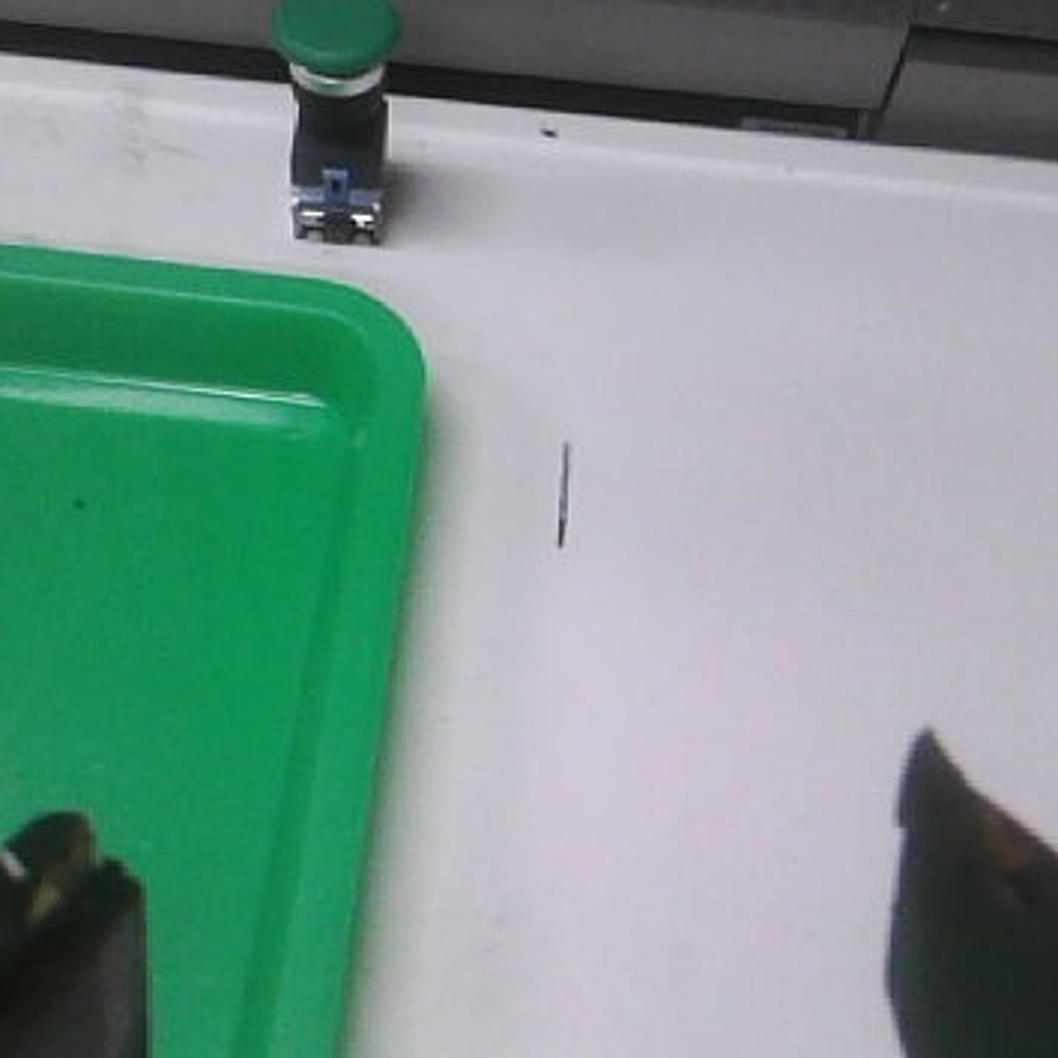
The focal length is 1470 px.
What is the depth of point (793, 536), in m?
0.432
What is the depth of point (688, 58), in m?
0.522
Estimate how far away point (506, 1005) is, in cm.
34.7
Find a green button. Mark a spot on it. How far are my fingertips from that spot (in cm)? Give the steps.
Where the fingertips would meet: pixel (515, 910), depth ≈ 11.7 cm
Green button: pixel (339, 25), depth ≈ 43.5 cm
Ahead = object depth - fingertip depth = 43.5 - 11.7 = 31.8 cm
Right of the fingertips ≈ -4.4 cm
Down from the fingertips ≈ -17.4 cm
Distance = √(ahead² + right² + down²) = √(31.8² + (-4.4)² + (-17.4)²) = 36.5 cm
